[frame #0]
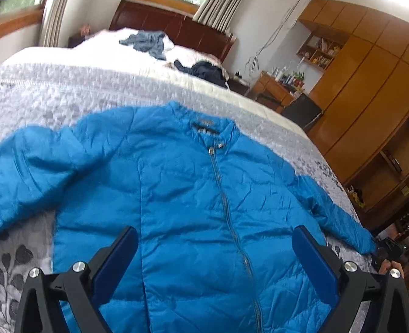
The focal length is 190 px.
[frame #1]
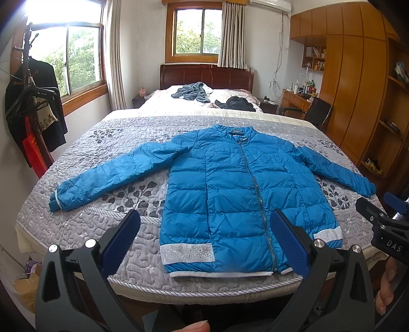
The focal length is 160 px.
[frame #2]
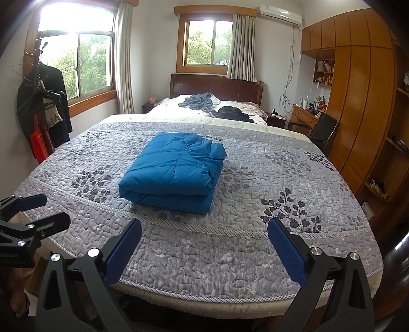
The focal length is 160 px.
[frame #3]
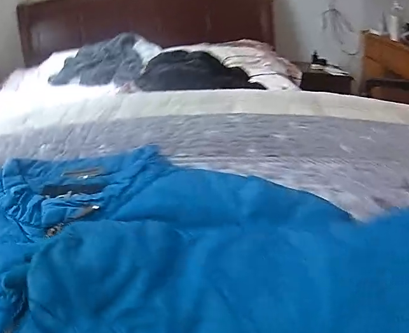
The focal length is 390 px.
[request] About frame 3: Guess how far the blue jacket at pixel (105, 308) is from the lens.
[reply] 19 cm
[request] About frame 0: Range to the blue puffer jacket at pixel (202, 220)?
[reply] 22 cm
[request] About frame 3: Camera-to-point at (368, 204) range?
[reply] 36 cm
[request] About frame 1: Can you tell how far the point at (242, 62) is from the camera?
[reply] 242 cm
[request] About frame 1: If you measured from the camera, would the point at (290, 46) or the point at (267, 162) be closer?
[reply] the point at (267, 162)
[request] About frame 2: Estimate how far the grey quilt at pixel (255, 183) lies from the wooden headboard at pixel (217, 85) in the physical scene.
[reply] 278 cm
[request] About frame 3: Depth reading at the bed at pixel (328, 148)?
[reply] 48 cm
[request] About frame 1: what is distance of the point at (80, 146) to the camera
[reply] 55 cm
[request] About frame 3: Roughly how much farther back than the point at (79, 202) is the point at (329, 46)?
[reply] 248 cm
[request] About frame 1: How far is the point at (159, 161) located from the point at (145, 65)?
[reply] 308 cm
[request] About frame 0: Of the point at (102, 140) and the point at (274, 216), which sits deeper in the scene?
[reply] the point at (274, 216)
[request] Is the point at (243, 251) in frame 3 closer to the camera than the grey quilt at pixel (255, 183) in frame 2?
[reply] yes
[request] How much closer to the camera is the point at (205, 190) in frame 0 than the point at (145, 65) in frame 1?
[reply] 224 cm
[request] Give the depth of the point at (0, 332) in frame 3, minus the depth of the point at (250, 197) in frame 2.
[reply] -21 cm
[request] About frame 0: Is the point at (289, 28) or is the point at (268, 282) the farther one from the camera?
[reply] the point at (289, 28)
